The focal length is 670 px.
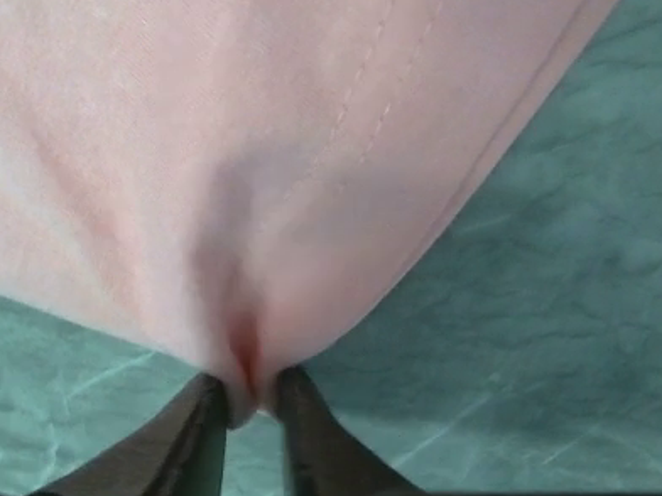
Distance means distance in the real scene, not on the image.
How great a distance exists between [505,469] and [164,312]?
0.089 metres

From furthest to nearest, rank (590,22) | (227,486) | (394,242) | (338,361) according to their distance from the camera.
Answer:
1. (227,486)
2. (338,361)
3. (394,242)
4. (590,22)

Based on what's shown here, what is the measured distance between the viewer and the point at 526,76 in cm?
10.7

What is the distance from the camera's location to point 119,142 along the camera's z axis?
119 millimetres

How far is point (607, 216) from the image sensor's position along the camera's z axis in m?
0.120

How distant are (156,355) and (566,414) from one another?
0.092 meters

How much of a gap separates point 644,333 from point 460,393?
3.8cm

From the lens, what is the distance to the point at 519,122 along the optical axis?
0.365ft

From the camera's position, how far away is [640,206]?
0.118 metres

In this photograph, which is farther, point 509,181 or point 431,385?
point 431,385

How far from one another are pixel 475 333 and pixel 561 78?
0.173 ft

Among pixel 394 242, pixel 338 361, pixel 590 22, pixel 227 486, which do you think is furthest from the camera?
pixel 227 486

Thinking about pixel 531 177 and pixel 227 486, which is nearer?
pixel 531 177

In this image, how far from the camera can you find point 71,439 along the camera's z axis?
17.0cm

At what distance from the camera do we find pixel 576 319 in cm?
13.2

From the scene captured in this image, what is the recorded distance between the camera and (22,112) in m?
0.117

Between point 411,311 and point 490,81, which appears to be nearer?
point 490,81

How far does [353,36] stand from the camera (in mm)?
106

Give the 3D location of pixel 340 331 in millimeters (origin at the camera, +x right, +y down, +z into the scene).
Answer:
(2, 17, 137)

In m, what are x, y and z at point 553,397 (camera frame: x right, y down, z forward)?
(0.047, 0.032, 0.144)

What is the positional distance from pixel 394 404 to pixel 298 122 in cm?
7.0

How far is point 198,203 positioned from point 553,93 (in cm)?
6.2

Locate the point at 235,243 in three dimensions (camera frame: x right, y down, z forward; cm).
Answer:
(-1.8, -0.1, 12.7)
